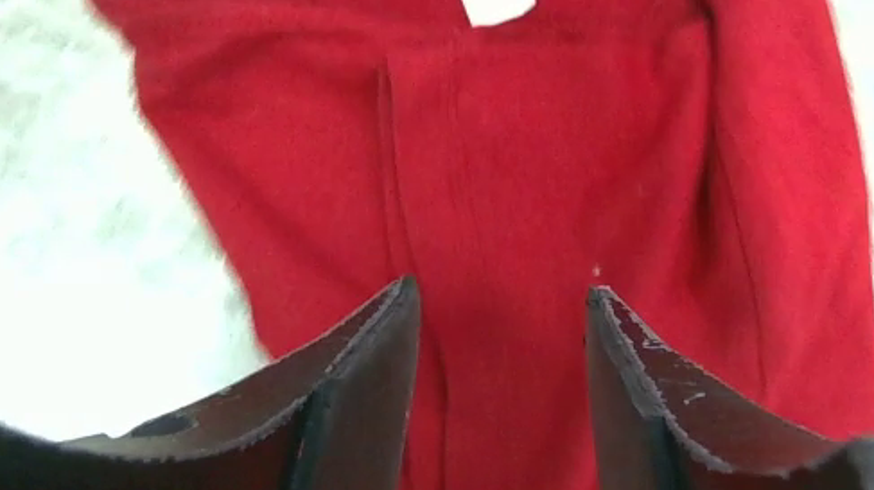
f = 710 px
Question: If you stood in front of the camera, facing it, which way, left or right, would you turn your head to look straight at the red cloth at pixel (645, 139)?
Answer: Left

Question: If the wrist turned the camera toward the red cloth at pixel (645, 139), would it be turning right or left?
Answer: Right

